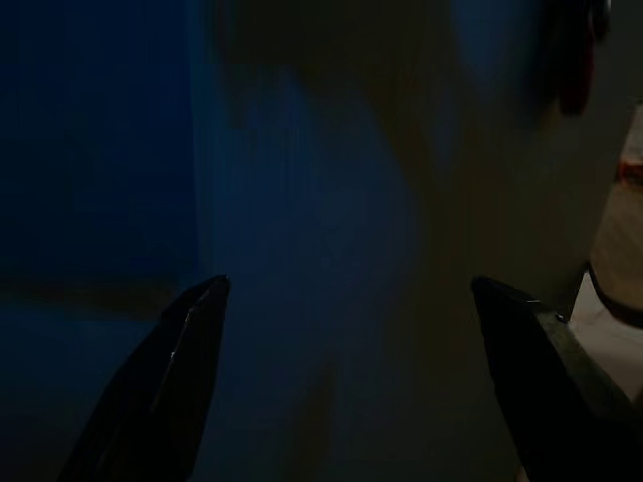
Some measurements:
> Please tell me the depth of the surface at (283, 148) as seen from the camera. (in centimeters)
15.8 cm.
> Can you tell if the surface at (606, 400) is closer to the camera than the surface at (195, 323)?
Yep.
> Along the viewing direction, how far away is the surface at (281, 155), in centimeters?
15.8 cm.
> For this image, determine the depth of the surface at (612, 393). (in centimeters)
6.5 cm.
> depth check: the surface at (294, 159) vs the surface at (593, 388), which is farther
The surface at (294, 159).
